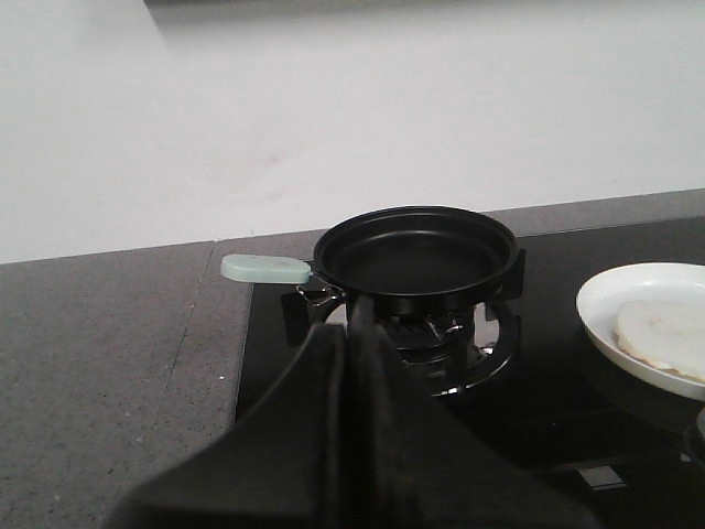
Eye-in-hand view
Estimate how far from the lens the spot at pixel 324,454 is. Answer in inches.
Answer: 2.7
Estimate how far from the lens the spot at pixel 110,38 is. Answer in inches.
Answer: 23.7
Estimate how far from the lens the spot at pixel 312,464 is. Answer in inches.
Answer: 2.5
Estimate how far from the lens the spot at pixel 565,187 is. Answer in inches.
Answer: 29.1
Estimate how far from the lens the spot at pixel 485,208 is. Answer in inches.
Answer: 29.1
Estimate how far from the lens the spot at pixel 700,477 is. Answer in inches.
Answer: 12.6
